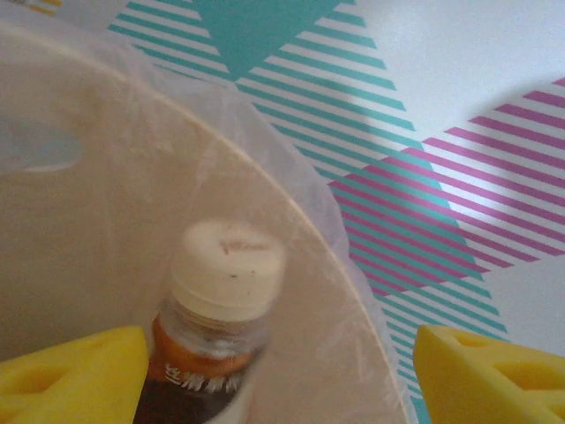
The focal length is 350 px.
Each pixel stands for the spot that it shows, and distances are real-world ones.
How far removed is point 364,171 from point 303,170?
4.0 centimetres

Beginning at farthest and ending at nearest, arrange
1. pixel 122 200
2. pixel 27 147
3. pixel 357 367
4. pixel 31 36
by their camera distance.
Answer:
pixel 357 367, pixel 122 200, pixel 27 147, pixel 31 36

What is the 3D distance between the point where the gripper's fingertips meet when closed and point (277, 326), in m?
0.070

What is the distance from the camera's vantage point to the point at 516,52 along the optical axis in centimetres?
16.4

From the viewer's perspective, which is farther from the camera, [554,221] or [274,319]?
[554,221]

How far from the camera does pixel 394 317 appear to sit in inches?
9.49

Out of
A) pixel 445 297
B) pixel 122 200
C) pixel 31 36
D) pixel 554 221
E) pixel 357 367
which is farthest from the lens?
pixel 445 297

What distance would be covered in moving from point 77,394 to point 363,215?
0.189 metres

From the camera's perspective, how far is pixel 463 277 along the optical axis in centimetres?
21.1

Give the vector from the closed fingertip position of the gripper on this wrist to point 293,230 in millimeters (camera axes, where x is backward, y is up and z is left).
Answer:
(-45, 28, -6)

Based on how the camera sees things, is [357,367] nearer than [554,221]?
Yes

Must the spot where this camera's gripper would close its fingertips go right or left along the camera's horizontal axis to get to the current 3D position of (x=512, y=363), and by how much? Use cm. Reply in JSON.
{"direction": "right", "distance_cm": 4.7}

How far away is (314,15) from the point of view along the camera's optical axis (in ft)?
0.639

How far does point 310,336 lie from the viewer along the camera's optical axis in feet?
0.516

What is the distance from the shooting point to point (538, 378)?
0.070 metres

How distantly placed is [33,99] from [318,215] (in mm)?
101

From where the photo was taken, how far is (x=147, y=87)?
9.2cm

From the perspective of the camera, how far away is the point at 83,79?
0.269 feet

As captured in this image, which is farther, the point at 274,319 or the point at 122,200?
the point at 274,319

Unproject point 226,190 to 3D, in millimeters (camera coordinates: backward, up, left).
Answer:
(-126, 8, 19)

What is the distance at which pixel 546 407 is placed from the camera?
5.5 centimetres

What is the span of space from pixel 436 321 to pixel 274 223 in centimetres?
15.7

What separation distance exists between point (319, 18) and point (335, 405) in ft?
0.659

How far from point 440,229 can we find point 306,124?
0.104 metres

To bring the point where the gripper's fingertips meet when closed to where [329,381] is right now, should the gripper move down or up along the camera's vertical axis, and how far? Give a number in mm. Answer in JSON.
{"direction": "down", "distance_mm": 41}

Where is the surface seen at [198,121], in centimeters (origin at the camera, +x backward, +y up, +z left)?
(-10.5, 2.8, 2.4)

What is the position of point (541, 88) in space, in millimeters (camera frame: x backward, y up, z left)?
(-165, 60, -127)
